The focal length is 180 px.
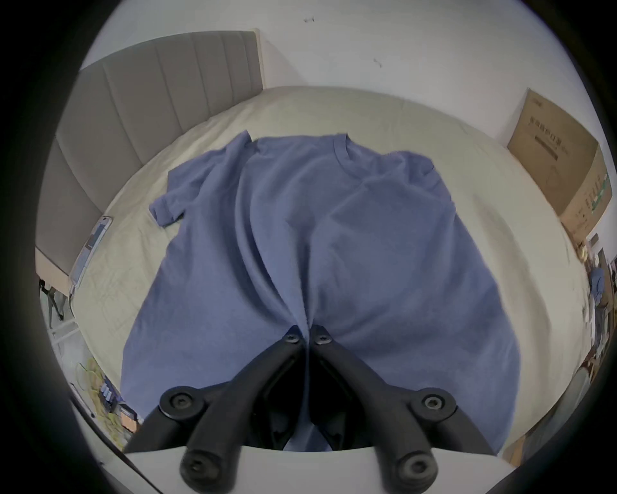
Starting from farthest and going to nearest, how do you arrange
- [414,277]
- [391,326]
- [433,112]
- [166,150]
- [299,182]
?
[433,112]
[166,150]
[299,182]
[414,277]
[391,326]

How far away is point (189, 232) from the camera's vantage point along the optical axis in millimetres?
181

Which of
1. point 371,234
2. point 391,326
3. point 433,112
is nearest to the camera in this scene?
point 391,326

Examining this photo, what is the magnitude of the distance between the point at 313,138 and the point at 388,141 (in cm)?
14.7

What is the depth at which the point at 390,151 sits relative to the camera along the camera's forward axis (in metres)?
0.265

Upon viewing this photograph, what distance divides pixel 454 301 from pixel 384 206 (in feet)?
0.432

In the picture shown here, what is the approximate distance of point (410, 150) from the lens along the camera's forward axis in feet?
0.893

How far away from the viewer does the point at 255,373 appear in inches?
2.74

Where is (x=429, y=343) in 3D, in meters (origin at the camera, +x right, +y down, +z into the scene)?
(0.106, 0.085, 0.124)

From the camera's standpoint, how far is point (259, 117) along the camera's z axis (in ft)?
1.225

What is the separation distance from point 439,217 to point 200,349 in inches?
11.56

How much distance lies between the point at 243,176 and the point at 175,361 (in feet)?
0.795

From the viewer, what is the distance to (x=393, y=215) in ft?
0.627

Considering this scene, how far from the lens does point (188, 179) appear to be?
21.9cm

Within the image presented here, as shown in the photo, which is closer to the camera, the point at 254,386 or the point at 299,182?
the point at 254,386

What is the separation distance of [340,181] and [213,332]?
225 mm

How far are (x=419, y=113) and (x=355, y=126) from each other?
40.3 centimetres

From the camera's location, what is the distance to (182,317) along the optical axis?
141mm

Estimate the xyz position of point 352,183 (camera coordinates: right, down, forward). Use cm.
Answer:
(5.7, -8.4, 22.5)

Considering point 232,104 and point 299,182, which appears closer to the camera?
point 299,182

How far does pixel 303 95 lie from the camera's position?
0.517 m

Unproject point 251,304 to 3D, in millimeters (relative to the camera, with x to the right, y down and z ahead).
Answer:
(-49, 49, 146)
